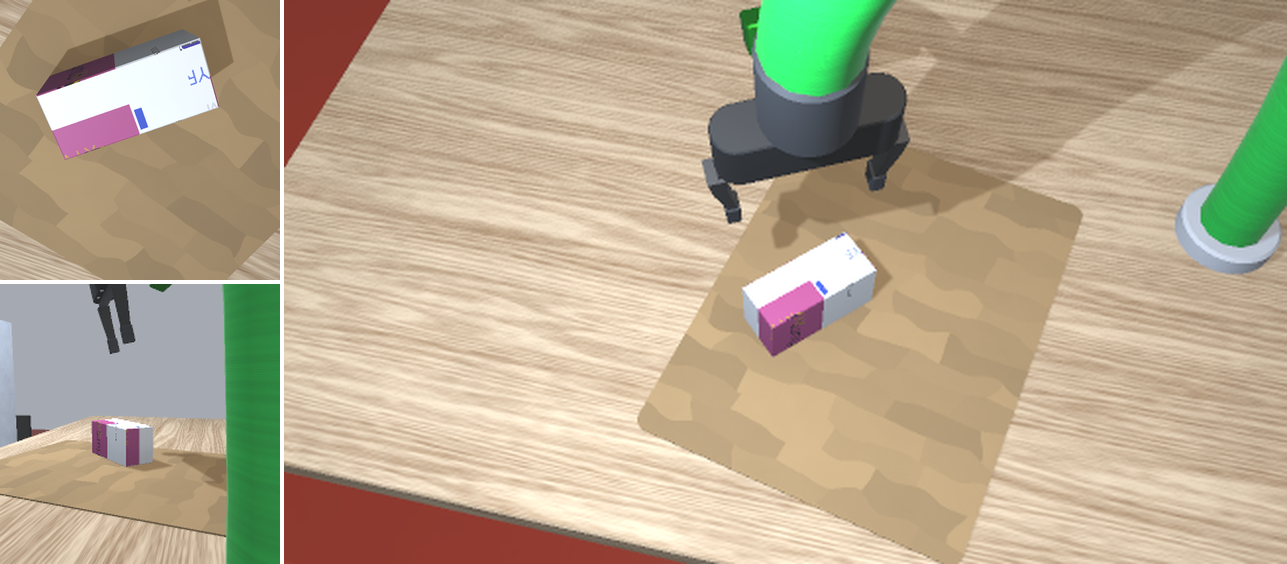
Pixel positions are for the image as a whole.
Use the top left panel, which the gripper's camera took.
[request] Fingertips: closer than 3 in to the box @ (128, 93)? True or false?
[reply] false
